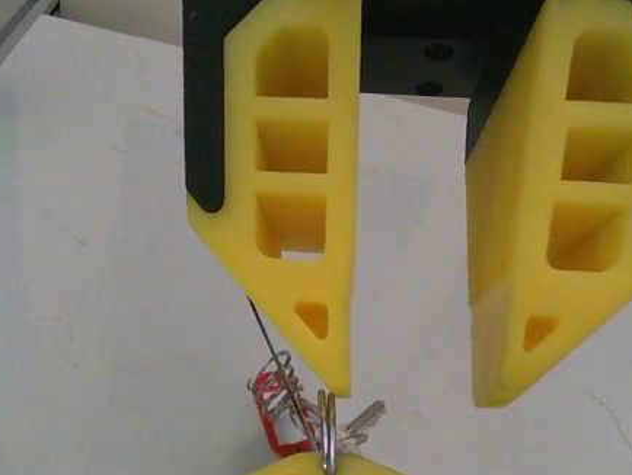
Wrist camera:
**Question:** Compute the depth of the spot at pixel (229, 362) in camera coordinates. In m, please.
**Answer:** I'd say 0.283 m.

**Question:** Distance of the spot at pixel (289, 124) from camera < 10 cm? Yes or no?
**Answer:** yes

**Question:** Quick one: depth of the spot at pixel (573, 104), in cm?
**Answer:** The camera is 8.3 cm from the spot at pixel (573, 104).

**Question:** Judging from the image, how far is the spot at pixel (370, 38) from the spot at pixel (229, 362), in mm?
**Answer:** ~198 mm

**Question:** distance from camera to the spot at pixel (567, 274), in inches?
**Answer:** About 3.3 in from the camera.

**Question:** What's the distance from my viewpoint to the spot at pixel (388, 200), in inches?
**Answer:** 18.1 in from the camera.

